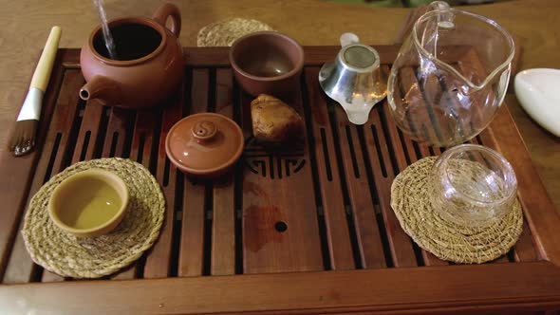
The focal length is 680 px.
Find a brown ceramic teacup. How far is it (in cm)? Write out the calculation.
Position in the image: (267, 63)
Edge pixels: (230, 55), (301, 70)
Size in the image = sqrt((301 - 230)^2 + (70 - 55)^2) = 73 px
Physical size ≈ 7.1 cm
Depth = focal length * physical size / size in the image = 680 * 7.1 / 73 = 66.1 cm
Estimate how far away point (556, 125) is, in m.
0.693
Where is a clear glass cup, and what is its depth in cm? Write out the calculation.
Position in the image: (472, 185)
Edge pixels: (429, 180), (516, 191)
Size in the image = sqrt((516 - 429)^2 + (191 - 180)^2) = 88 px
Physical size ≈ 7.7 cm
Depth = focal length * physical size / size in the image = 680 * 7.7 / 88 = 59.5 cm
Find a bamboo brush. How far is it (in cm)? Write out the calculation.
Position in the image: (34, 99)
Edge pixels: (16, 156), (57, 27)
Size in the image = sqrt((57 - 16)^2 + (156 - 27)^2) = 135 px
Physical size ≈ 12.5 cm
Depth = focal length * physical size / size in the image = 680 * 12.5 / 135 = 63.0 cm
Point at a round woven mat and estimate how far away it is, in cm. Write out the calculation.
Position in the image: (100, 247)
Edge pixels: (31, 254), (162, 195)
Size in the image = sqrt((162 - 31)^2 + (254 - 195)^2) = 144 px
Physical size ≈ 11.7 cm
Depth = focal length * physical size / size in the image = 680 * 11.7 / 144 = 55.2 cm
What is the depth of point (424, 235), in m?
0.572
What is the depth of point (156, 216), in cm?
57.2
